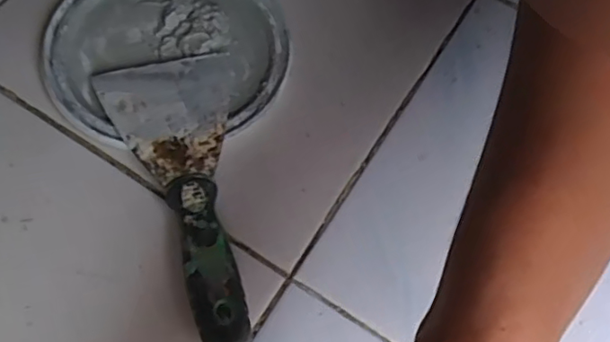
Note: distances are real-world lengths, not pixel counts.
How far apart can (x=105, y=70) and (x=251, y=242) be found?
0.529 feet

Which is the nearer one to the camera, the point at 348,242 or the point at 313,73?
the point at 348,242

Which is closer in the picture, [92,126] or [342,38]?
[92,126]

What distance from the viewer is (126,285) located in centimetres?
34.3

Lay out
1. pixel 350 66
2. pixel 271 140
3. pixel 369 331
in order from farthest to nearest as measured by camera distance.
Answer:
pixel 350 66 > pixel 271 140 > pixel 369 331

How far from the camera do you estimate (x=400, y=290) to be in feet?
1.20

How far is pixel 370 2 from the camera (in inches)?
19.34

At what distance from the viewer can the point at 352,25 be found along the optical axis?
479 millimetres

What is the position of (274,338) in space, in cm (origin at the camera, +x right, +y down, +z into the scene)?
(-1.8, 9.7, 34.1)

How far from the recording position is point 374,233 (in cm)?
38.2

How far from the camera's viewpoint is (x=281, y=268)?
362 millimetres

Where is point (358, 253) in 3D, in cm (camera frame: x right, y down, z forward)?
(3.4, 5.2, 37.4)

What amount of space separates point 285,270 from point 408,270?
77mm

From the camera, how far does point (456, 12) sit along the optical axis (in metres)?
0.49

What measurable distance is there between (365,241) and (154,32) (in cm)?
21.7

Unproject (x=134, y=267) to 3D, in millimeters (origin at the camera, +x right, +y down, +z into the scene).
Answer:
(-103, 59, 349)

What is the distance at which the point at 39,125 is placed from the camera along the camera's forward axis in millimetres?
387

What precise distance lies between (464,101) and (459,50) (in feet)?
0.17

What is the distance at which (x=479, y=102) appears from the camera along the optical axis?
0.44m

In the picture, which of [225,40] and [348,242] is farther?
[225,40]

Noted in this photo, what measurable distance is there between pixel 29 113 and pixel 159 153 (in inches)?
4.00

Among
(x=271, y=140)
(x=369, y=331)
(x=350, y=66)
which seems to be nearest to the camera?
(x=369, y=331)
